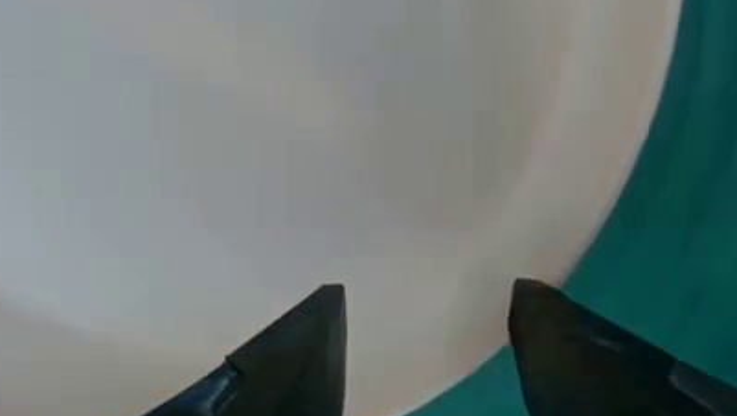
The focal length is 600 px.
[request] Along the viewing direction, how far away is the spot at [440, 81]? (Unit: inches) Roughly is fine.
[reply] 4
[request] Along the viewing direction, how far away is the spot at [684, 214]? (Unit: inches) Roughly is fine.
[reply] 4
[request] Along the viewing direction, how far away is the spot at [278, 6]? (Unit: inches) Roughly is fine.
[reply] 5
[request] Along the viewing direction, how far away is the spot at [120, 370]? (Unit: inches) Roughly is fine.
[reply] 6
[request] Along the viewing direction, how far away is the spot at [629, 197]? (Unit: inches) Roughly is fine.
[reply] 4
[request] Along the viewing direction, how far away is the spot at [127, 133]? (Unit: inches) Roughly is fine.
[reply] 5
